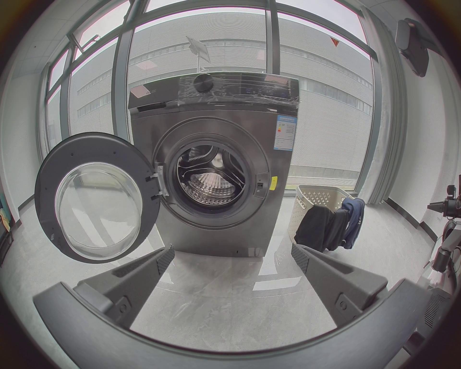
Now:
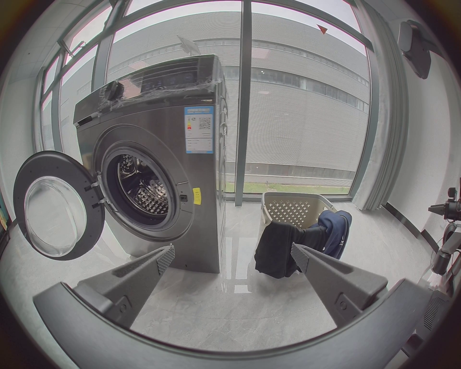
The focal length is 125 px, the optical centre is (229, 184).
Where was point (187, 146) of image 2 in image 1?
[275, 144]
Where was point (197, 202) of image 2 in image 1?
[272, 188]
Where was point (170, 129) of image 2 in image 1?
[264, 130]
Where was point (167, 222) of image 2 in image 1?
[236, 209]
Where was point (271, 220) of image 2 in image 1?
[312, 204]
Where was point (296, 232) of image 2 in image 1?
[330, 213]
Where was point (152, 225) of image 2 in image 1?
[213, 214]
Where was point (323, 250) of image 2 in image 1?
[346, 228]
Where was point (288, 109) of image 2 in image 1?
[306, 114]
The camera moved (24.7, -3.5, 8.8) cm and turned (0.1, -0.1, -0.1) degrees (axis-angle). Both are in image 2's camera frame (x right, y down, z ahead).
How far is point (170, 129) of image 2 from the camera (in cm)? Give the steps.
Same point in image 1: (264, 130)
Lens distortion: too large to triangulate
Depth by eye ≈ 26.6 cm
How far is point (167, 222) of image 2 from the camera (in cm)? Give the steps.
Same point in image 1: (236, 209)
Lens distortion: too large to triangulate
Depth by eye ≈ 40.2 cm
